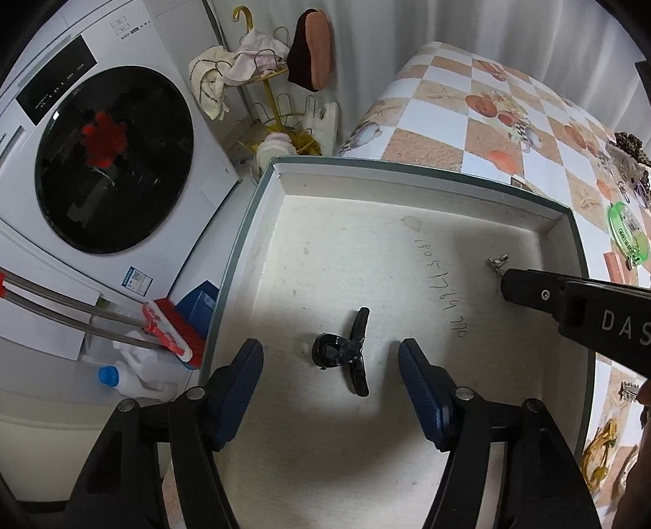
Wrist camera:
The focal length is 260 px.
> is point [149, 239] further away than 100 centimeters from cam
no
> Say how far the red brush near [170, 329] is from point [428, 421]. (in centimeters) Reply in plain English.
The 3D distance between the red brush near [170, 329] and point [428, 421] comes to 69.2 centimeters.
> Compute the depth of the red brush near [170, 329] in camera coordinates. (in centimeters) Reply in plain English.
Seen from the camera, the red brush near [170, 329] lies at a depth of 58.0 centimeters.
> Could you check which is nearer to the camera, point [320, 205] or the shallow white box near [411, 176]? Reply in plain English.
From the camera's viewpoint, the closer of point [320, 205] and the shallow white box near [411, 176] is the shallow white box near [411, 176].
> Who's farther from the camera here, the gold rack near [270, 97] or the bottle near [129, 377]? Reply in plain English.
Of the gold rack near [270, 97] and the bottle near [129, 377], the one farther from the camera is the gold rack.
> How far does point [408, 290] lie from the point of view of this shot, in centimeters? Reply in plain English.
From the lens, point [408, 290] is about 13.8 centimeters away.
